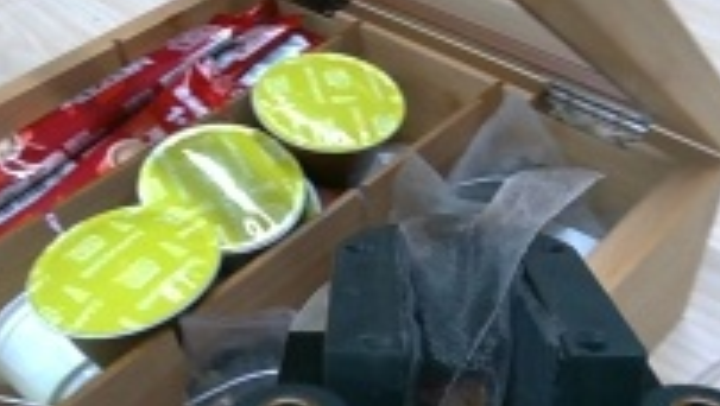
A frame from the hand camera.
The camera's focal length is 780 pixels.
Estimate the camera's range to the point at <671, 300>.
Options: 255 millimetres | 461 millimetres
255 millimetres
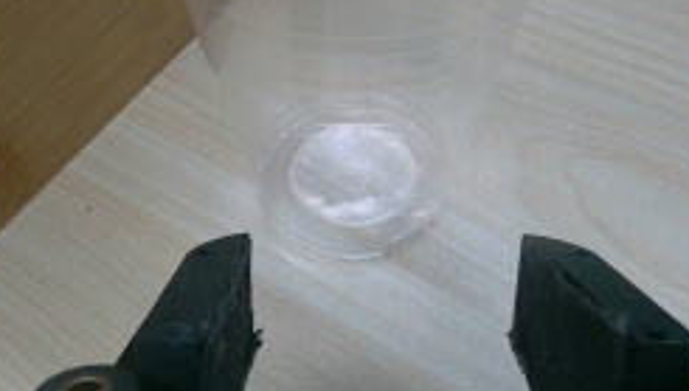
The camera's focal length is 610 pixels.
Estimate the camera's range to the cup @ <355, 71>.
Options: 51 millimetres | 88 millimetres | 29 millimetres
88 millimetres
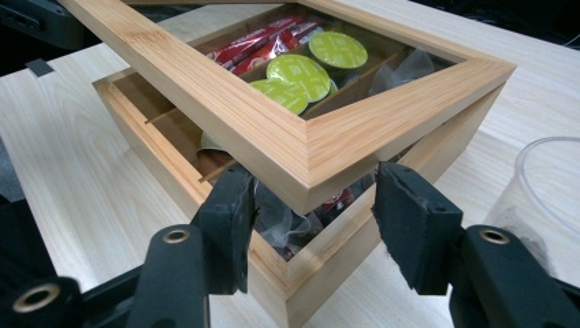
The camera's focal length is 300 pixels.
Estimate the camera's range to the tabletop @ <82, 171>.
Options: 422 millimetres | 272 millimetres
272 millimetres
